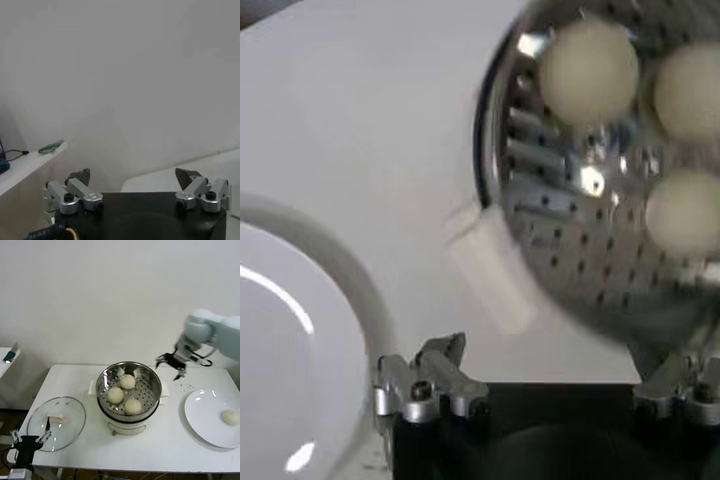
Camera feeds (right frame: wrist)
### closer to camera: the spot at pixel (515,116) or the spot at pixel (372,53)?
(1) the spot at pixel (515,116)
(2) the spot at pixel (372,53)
1

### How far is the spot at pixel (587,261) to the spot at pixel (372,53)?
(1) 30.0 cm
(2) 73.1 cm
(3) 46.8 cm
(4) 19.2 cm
1

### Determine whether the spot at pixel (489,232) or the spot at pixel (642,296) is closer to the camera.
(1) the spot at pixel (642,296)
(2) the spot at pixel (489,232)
2

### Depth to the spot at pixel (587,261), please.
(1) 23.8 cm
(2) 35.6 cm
2

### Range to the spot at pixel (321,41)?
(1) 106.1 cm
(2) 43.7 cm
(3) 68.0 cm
2

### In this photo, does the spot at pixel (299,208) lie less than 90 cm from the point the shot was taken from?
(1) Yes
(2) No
1

